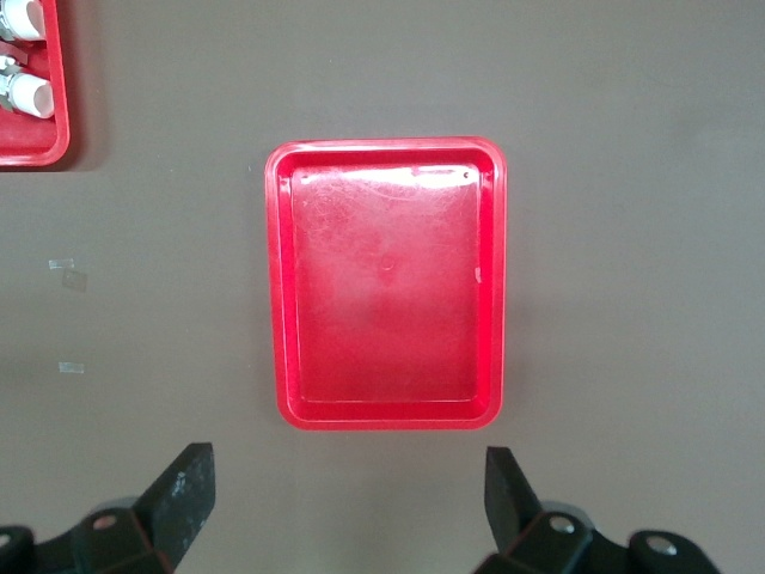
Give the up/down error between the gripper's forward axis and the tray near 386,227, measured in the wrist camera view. up: 8.6 cm
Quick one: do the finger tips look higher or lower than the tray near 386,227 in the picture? lower
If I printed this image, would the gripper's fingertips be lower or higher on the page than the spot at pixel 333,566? higher
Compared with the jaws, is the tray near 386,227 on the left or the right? right
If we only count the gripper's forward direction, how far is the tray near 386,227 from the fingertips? 38.9 cm
